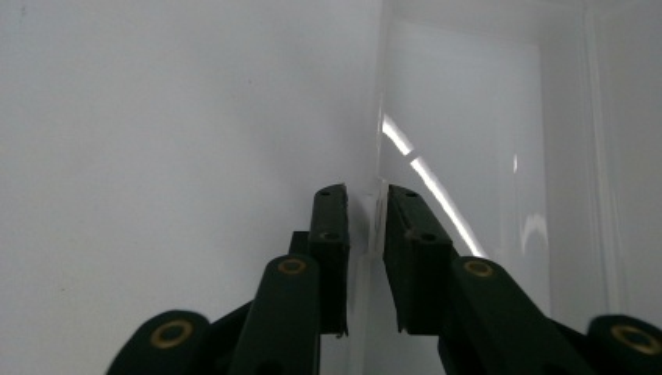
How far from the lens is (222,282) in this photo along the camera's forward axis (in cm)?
10.8

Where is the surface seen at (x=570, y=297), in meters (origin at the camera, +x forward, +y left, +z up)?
(0.102, -0.073, -0.033)

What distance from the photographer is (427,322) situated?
2.88 inches

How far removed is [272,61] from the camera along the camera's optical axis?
0.424ft

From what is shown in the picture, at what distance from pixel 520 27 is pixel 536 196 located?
7.5 centimetres

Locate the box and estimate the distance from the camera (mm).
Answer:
(470, 141), 129 mm

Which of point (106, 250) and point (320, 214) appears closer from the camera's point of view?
point (320, 214)

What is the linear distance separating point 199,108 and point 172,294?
0.210 feet

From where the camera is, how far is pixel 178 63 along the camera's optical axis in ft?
0.410

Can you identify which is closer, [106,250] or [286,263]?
[286,263]

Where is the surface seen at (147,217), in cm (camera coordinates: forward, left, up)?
(11.1, 6.0, -1.0)

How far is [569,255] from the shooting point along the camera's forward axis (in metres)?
0.120

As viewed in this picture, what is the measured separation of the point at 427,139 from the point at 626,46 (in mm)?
107

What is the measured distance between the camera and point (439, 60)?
0.137 m

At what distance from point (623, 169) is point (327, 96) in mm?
121

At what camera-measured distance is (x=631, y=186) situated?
0.429 ft

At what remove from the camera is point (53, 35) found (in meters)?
0.123

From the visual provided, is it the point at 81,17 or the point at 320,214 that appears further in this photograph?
the point at 81,17
